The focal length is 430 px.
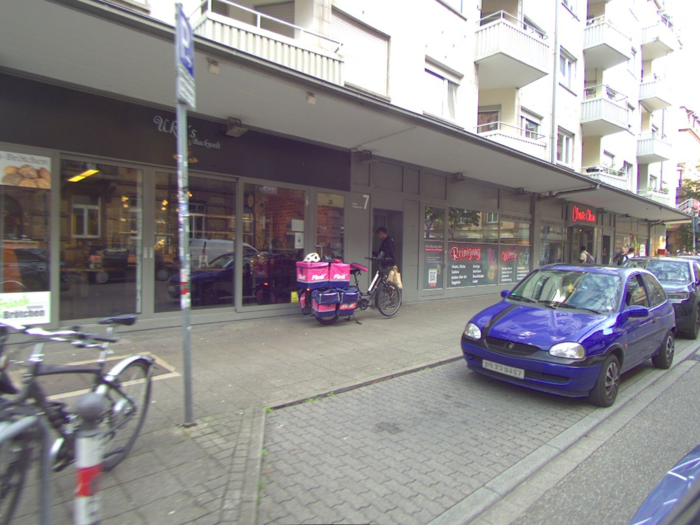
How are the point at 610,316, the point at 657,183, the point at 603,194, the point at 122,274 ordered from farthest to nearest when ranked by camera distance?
the point at 657,183
the point at 603,194
the point at 122,274
the point at 610,316

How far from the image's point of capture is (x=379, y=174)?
9.96 metres

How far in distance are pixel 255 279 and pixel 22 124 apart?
5.83 meters

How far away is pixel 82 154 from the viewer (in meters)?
5.80

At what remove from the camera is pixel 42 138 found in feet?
17.8

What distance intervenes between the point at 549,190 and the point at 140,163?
13.9 meters

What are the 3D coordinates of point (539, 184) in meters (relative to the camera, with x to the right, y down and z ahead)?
(6.20, -2.46, 14.50)

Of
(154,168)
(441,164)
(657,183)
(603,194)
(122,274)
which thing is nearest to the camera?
(154,168)

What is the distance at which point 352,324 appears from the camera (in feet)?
26.0

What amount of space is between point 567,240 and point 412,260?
13972 mm

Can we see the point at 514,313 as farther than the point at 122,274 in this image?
No

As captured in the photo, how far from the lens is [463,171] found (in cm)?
1200

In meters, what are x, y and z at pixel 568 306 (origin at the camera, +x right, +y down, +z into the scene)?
(2.55, 0.49, 5.20)

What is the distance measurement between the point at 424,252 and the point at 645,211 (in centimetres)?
1837

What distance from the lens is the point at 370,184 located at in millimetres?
9708

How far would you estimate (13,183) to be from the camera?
5.27 meters

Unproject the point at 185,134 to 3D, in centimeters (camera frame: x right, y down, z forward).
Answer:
(-129, -96, 333)

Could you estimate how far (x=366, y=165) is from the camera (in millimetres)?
9632

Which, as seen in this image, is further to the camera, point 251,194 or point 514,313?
point 251,194

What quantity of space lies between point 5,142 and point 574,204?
715 inches

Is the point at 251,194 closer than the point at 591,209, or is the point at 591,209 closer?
the point at 251,194

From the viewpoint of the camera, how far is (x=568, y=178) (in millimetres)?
13541

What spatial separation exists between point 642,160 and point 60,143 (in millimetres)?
27683
